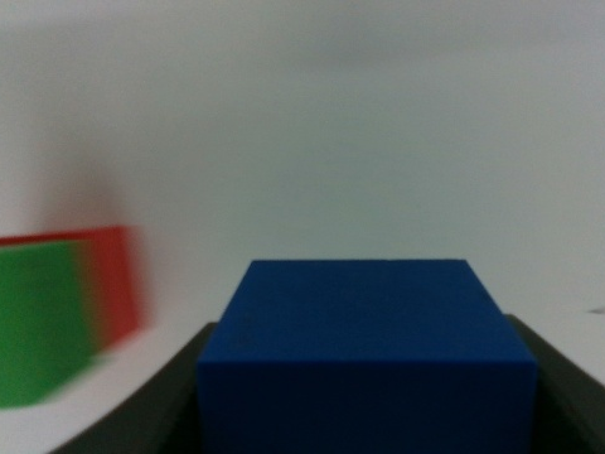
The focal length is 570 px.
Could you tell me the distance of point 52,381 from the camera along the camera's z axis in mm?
194

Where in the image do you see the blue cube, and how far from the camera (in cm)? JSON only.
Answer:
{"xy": [364, 347], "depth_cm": 10.0}

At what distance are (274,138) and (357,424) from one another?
18.8cm

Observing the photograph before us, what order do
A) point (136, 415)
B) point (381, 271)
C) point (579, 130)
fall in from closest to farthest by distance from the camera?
point (136, 415)
point (381, 271)
point (579, 130)

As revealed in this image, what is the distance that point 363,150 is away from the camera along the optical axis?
26.5 centimetres

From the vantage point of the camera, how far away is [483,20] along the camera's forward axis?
10.38 inches

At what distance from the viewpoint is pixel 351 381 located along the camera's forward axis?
0.095 metres

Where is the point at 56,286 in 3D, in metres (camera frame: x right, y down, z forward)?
(-0.086, 0.021, 0.206)

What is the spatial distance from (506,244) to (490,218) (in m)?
0.014

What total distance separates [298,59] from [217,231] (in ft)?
0.290

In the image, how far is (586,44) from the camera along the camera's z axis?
0.261m

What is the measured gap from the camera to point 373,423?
0.096m

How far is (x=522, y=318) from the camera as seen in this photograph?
0.264 meters

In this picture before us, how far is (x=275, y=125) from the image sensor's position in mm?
267

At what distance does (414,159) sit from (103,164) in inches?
5.65

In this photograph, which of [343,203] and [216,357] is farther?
[343,203]

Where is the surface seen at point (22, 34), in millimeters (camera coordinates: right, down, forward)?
(-129, -88, 270)

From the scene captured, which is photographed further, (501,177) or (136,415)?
(501,177)
